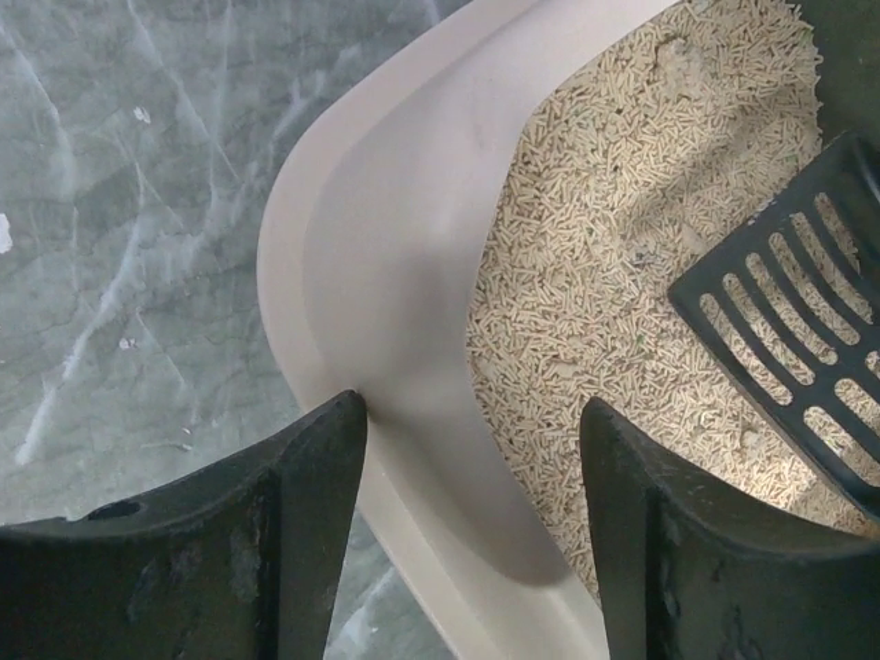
In camera coordinates, the black slotted scoop has a depth of 23 cm.
Measured against the claw, the black slotted scoop lies right.
